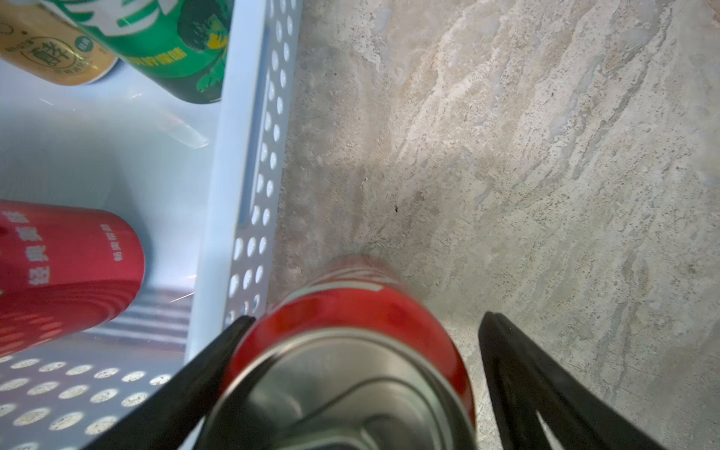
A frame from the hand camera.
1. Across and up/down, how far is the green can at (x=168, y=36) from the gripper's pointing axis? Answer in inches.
3.5 in to the left / 4.2 in up
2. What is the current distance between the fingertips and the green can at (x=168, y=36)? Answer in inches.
roughly 6.2 in
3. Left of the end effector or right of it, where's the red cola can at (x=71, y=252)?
left
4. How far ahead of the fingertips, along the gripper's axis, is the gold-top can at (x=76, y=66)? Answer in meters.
roughly 0.116 m
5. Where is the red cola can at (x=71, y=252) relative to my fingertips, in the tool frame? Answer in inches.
5.7 in to the left / 0.8 in up / 1.6 in forward
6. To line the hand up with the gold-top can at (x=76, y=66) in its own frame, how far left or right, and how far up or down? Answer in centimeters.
18.1 cm to the left / 9.8 cm up
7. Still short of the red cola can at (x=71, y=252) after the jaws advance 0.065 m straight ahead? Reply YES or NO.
NO
